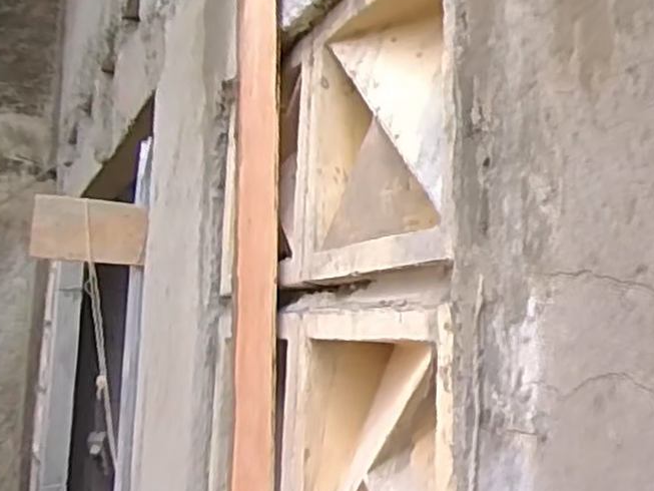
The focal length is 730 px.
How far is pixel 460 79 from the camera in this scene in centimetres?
35.8

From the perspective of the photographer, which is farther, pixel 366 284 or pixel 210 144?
pixel 210 144

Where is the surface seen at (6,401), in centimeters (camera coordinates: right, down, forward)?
(-117.3, 56.9, 266.2)

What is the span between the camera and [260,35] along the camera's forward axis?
24.15 inches

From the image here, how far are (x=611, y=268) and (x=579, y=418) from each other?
0.057 meters

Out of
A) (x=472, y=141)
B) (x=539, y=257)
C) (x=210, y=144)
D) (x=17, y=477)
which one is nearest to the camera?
(x=539, y=257)

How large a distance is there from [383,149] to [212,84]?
1.177 ft

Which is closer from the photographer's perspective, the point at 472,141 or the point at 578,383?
the point at 578,383

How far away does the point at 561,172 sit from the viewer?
293 millimetres

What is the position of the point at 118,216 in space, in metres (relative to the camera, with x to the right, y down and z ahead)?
(-0.287, -0.039, 0.999)

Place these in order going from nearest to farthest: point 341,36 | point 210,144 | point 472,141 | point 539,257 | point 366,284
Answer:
point 539,257, point 472,141, point 366,284, point 341,36, point 210,144

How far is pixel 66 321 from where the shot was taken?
2341 mm

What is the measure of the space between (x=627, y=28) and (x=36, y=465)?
2.525m

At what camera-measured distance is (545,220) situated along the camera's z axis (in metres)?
0.300

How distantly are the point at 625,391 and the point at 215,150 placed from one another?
22.10 inches

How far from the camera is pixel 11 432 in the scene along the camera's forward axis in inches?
103.71

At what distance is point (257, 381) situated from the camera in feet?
1.909

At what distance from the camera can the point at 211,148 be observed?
0.757 metres

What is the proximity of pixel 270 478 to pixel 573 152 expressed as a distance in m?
0.363

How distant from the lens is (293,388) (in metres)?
0.538

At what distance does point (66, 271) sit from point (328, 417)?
2.034 metres

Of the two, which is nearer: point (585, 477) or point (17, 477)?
point (585, 477)

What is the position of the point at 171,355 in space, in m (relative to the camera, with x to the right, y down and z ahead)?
(-0.179, 0.126, 0.841)
